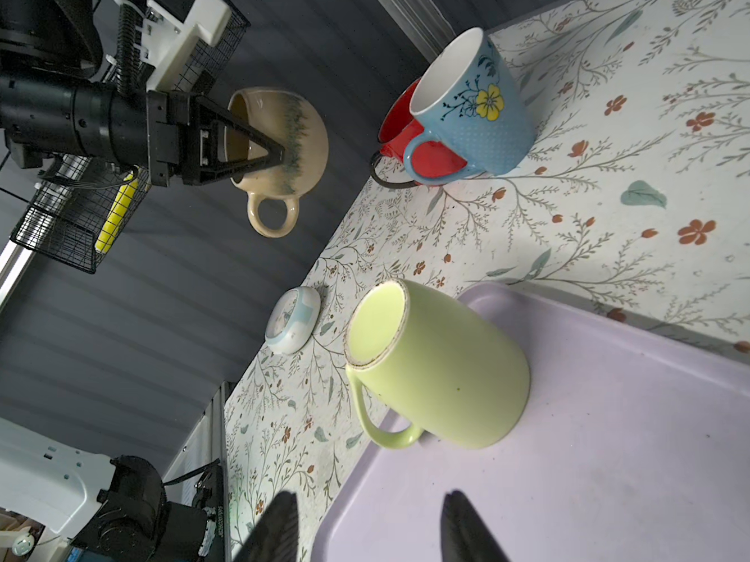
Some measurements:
If the handle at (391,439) were turned to face the tan mug at (275,110), would it be facing to the left or right in the photo?
left
If the tan mug at (275,110) and the yellow-green mug at (428,355) swapped places, would the tan mug at (275,110) look bigger to the camera afterward?
yes
If a scanner read this picture from top to bottom, which of the yellow-green mug at (428,355) or the tan mug at (275,110) would get scanned last?
the yellow-green mug
Which side of the handle, right or left in the camera view, faces away from the tan mug at (275,110)?
right
Ranked by vertical place in the image, with rank 1 nearest the top edge, which of the yellow-green mug at (428,355) or the blue flowered mug at (466,105) has the higher-numbered rank?
the yellow-green mug
Which direction, right or left, would you tug the lilac plastic tray at (694,498) to get it nearer the middle of the image?
left
